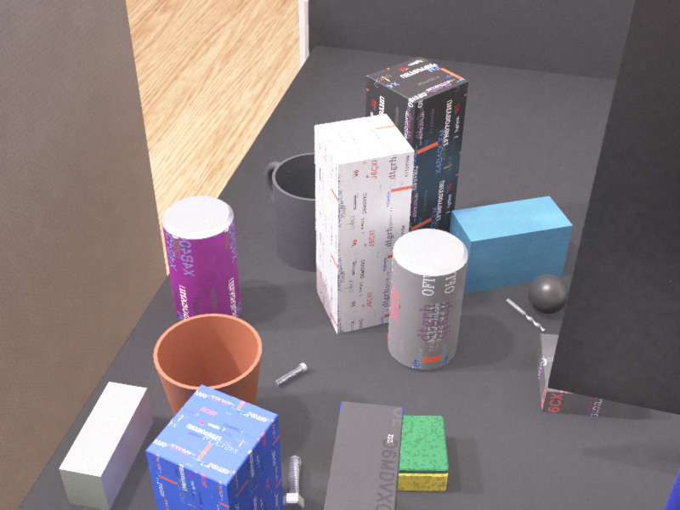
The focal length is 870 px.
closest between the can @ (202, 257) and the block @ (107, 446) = block
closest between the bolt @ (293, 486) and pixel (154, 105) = bolt @ (293, 486)
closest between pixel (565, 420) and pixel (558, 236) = pixel (565, 420)
